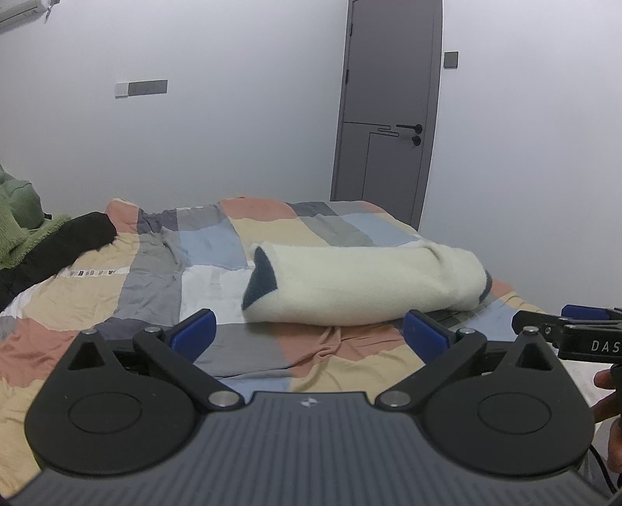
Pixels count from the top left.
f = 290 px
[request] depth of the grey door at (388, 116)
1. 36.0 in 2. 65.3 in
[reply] 2.
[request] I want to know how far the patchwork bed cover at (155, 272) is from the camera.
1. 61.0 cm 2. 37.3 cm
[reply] 1.
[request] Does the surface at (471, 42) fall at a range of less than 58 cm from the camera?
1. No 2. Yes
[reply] 1.
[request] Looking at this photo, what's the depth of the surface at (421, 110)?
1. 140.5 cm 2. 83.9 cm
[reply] 1.
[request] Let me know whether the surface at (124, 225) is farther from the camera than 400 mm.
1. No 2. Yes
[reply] 2.
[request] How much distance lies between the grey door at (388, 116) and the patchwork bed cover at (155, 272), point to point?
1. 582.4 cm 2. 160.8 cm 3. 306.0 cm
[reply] 2.
